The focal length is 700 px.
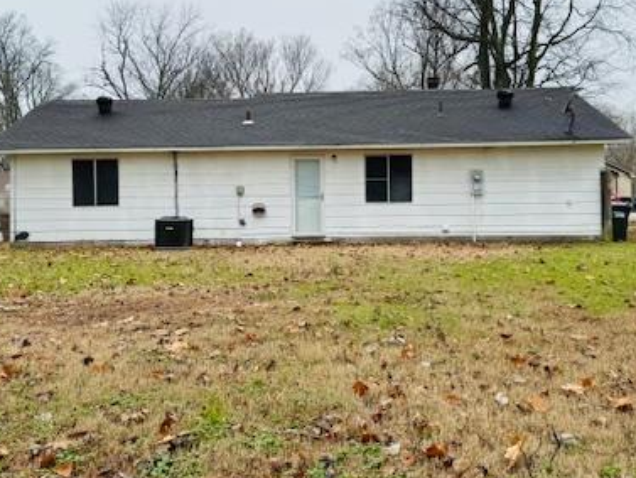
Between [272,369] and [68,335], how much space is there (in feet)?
7.68

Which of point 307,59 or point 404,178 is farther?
point 307,59

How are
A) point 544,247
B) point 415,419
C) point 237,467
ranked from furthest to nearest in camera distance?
point 544,247
point 415,419
point 237,467

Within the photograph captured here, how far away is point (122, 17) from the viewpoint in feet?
156

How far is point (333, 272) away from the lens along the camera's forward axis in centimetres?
1099

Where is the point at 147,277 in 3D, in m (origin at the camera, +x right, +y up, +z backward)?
(-2.64, -0.59, -10.76)

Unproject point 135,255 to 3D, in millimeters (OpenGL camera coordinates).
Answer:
(-3817, -342, -14524)

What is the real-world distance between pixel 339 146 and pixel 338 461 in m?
13.6

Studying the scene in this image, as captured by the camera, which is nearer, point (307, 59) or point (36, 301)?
point (36, 301)

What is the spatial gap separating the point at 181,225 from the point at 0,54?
129 feet

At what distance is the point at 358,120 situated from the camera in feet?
58.6

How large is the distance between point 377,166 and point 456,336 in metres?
11.2

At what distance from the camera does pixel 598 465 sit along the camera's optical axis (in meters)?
3.46

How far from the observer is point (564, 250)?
14658 millimetres

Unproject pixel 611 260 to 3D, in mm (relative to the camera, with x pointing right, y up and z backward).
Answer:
(5180, -370, -12492)

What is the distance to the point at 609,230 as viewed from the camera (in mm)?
16923

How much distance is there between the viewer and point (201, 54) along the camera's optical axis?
47.5 meters

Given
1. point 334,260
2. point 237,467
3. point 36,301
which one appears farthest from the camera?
point 334,260

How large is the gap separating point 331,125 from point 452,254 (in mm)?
5282

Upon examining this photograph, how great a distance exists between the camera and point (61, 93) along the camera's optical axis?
50097 millimetres

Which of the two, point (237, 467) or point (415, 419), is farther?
point (415, 419)

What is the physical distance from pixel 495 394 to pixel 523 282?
550 cm

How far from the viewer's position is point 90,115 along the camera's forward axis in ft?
61.1
